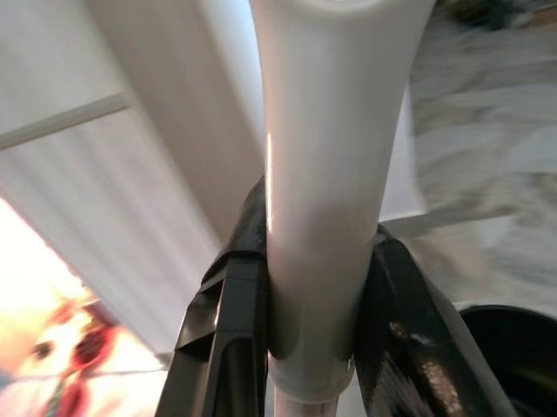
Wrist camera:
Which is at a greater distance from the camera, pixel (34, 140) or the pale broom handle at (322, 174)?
Pixel (34, 140).

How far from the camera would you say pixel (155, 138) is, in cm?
Approximately 59.1 cm.

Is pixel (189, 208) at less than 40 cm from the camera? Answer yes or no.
no

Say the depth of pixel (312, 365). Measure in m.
Roughly 0.079 m from the viewpoint.

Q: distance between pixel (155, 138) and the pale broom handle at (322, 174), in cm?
I get 58.9 cm.

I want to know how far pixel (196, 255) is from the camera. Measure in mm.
Looks like 755 mm.

